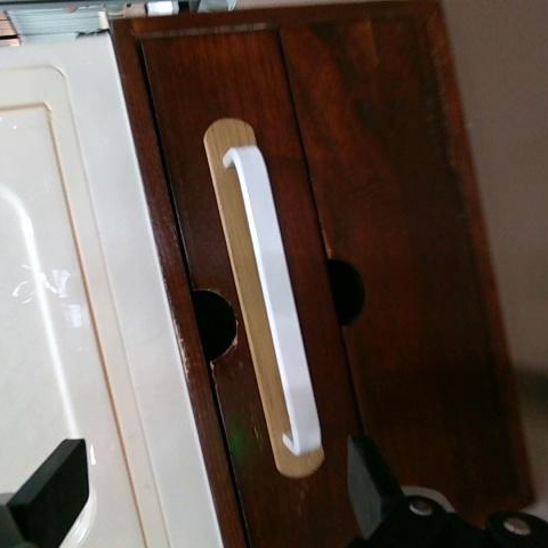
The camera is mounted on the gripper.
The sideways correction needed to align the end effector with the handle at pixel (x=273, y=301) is 2.5 cm to the right.
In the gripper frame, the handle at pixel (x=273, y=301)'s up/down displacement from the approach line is 3.2 cm up.
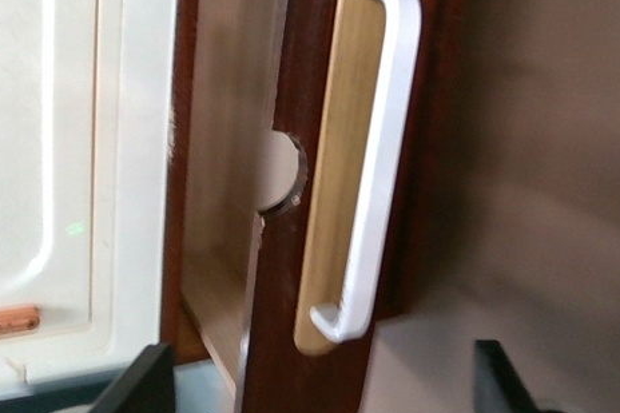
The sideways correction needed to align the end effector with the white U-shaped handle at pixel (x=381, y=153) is 2.3 cm to the right.
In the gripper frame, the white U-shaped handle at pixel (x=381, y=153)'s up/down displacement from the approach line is 4.3 cm up.
